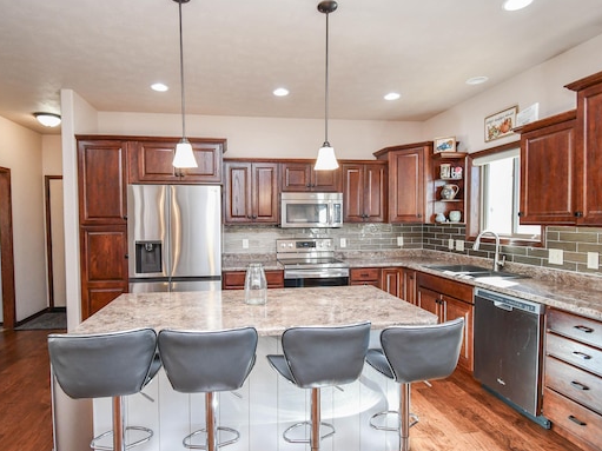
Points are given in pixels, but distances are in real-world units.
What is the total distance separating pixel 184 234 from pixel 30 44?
1895mm

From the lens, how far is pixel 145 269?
11.3 feet

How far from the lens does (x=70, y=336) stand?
1352 millimetres

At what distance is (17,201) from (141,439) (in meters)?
4.20

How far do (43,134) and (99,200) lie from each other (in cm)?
253

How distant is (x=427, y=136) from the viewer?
4.82m

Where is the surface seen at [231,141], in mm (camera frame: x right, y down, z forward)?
(-856, -1018, 4356)

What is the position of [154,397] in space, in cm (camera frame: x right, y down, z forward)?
(-77, 90, 183)

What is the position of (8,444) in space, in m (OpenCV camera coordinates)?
(-1.84, 1.38, 2.13)

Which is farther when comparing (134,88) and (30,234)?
(30,234)

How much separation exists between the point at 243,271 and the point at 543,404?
8.75 feet

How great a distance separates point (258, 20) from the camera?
230 cm

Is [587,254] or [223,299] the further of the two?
[587,254]

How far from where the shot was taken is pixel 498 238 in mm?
3512

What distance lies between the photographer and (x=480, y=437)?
237 cm

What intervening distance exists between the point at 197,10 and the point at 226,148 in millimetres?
2181

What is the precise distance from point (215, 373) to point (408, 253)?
3803mm

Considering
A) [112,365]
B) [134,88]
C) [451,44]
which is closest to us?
[112,365]

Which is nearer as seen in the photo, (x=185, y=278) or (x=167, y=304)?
(x=167, y=304)

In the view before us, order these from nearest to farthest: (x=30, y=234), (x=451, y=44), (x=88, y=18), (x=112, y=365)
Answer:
(x=112, y=365)
(x=88, y=18)
(x=451, y=44)
(x=30, y=234)

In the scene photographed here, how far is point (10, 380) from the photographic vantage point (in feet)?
9.76

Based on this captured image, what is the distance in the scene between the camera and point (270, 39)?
2.56 metres

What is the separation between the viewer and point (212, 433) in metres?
1.59
